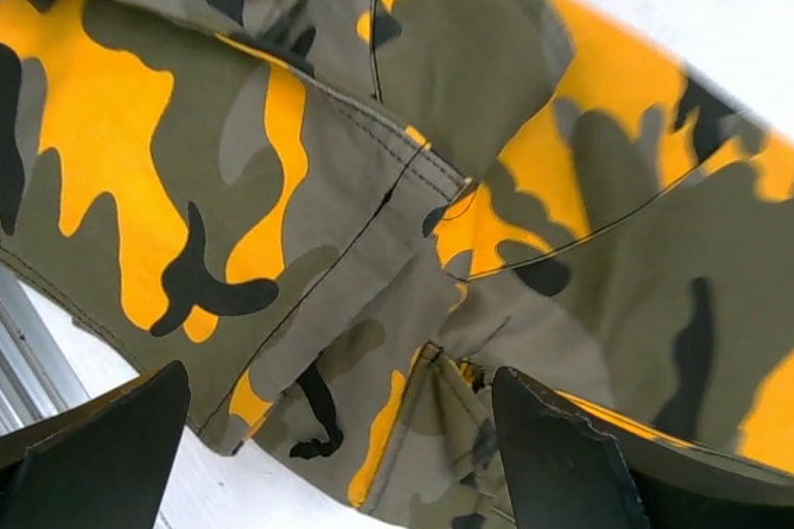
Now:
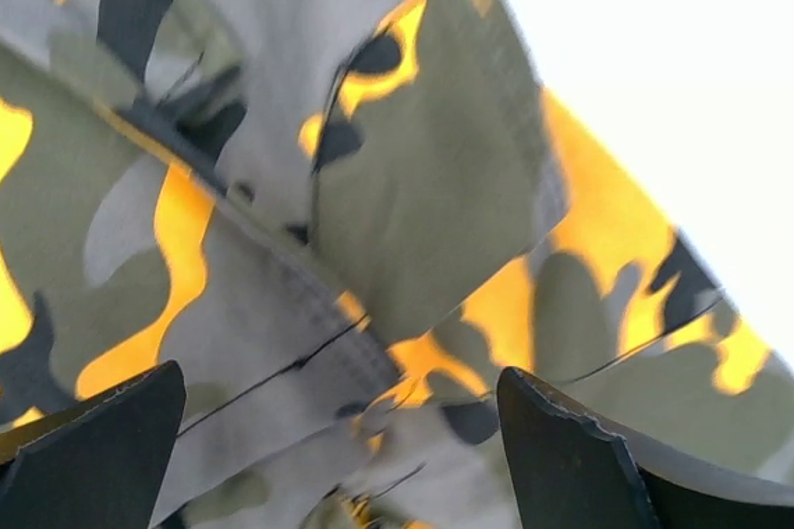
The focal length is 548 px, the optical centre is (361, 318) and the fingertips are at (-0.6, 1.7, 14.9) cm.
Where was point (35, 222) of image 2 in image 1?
[182, 149]
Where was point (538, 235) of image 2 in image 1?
[553, 71]
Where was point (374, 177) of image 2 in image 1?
[415, 53]
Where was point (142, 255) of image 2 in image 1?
[260, 152]
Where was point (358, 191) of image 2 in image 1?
[406, 64]
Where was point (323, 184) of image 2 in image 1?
[380, 60]
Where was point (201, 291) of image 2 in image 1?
[305, 173]
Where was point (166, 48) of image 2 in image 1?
out of view
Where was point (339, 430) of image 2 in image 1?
[429, 257]
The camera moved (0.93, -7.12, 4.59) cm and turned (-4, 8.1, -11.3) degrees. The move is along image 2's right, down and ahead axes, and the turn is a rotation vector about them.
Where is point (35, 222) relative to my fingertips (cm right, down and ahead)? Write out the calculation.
In image 1: (182, 149)
Lens distortion: small
Without the rotation = (182, 149) rotated by (4, -8.1, 11.3) degrees = (130, 53)
Parallax in y = 53 - 222 = -169 px
Pixels from centre = 53 - 318 = -265 px
Depth = (focal length × move down - pixels from centre × move ahead) / parallax = (548 × (-7.12) - (-265) × 4.59) / (-169) = (-3901.76 - (-1216.35)) / (-169) = -2685.41 / (-169) = 15.9 cm
Right of the camera = (x - centre x) × depth / focal length = (35 - 361) × 15.9 / 548 = -9.5 cm
Down from the camera = (y - centre y) × depth / focal length = (222 - 318) × 15.9 / 548 = -2.8 cm
From the fingertips = (right, down, depth) - fingertips = (-9.5, -2.8, 15.9) - (-0.6, 1.7, 14.9) = (-8.9, -4.5, 1.0) cm
Is that point where the fingertips would close? no
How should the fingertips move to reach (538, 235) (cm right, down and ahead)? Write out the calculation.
In image 1: (553, 71)
Lens distortion: small
Without the rotation = (553, 71) rotated by (4, -8.1, 11.3) degrees = (522, 71)
Parallax in y = 71 - 235 = -164 px
Pixels from centre = 71 - 318 = -247 px
Depth = (focal length × move down - pixels from centre × move ahead) / parallax = (548 × (-7.12) - (-247) × 4.59) / (-164) = (-3901.76 - (-1133.73)) / (-164) = -2768.03 / (-164) = 16.9 cm
Right of the camera = (x - centre x) × depth / focal length = (538 - 361) × 16.9 / 548 = 5.5 cm
Down from the camera = (y - centre y) × depth / focal length = (235 - 318) × 16.9 / 548 = -2.6 cm
From the fingertips = (right, down, depth) - fingertips = (5.5, -2.6, 16.9) - (-0.6, 1.7, 14.9) = (6.1, -4.3, 2.0) cm
Is that point where the fingertips would close? no
